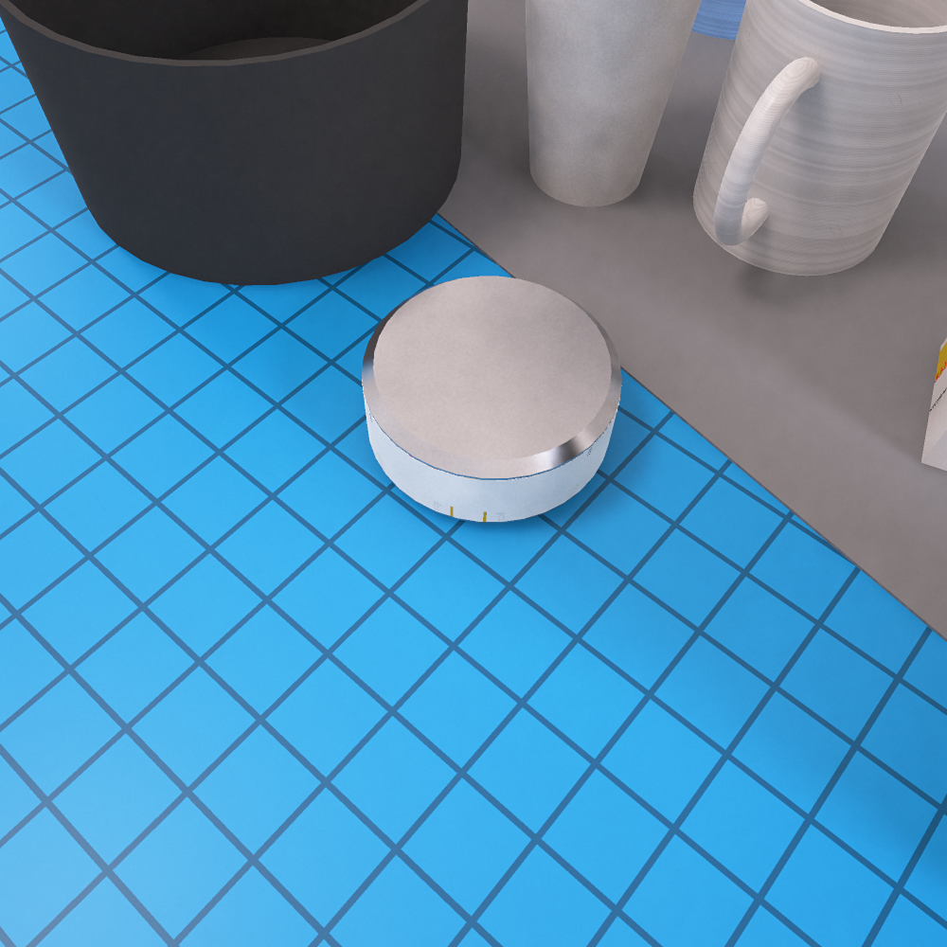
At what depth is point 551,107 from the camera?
0.352 metres

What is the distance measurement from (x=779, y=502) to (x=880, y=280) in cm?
12.0

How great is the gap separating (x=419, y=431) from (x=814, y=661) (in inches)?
5.51

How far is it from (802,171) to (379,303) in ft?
0.535

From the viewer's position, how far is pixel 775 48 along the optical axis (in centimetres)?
30.7

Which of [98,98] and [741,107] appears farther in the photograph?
[741,107]

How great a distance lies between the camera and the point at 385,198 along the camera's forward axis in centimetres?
34.7

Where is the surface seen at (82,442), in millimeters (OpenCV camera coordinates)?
(-135, -11, 318)

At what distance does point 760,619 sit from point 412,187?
205mm

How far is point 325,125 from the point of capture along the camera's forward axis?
1.002 feet

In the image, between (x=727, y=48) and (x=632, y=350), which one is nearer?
(x=632, y=350)

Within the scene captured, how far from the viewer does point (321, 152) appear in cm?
31.4

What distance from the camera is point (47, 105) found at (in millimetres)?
323

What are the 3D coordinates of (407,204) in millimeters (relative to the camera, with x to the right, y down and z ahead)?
(-26, -105, 359)

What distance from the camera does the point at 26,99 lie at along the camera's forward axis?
0.420 meters

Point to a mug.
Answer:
[827, 134]

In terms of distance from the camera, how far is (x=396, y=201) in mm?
352

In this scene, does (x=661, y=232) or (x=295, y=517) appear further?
(x=661, y=232)
